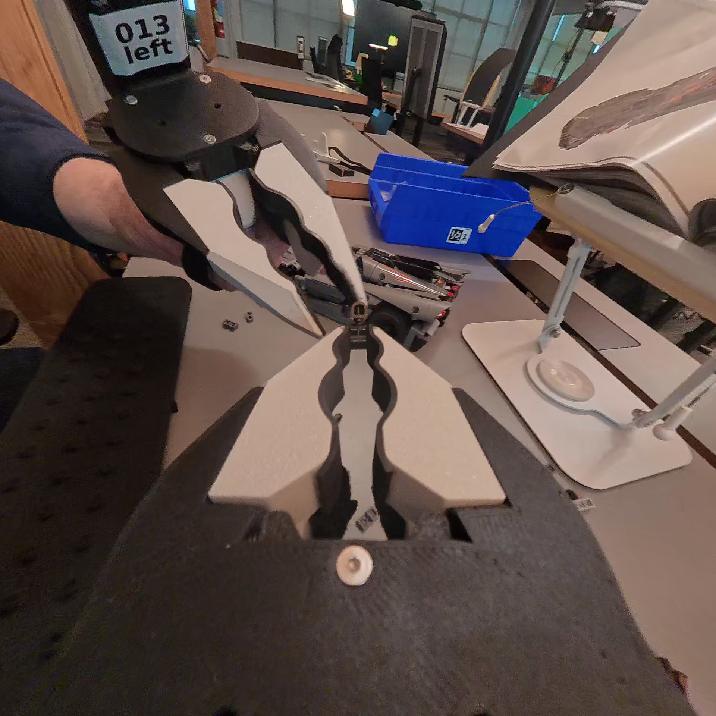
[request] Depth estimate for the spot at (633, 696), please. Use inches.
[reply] 1.5
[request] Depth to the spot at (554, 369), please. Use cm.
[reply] 35.5
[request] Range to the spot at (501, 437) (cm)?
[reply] 7.8
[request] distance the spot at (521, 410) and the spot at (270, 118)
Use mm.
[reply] 324
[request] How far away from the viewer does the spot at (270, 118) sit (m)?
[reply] 0.169
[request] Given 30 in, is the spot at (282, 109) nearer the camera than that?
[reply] No.
